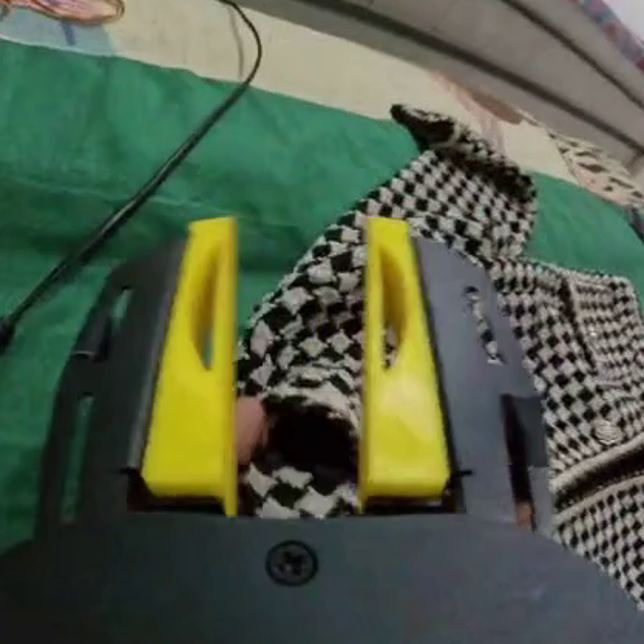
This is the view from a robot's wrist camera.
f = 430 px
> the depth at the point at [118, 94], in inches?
12.9 in
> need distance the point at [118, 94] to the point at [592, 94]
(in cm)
204.4 cm
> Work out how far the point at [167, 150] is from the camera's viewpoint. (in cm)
32.7 cm
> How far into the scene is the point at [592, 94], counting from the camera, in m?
1.563 m
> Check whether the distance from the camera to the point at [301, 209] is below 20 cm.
no
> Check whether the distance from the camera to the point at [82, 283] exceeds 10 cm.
yes
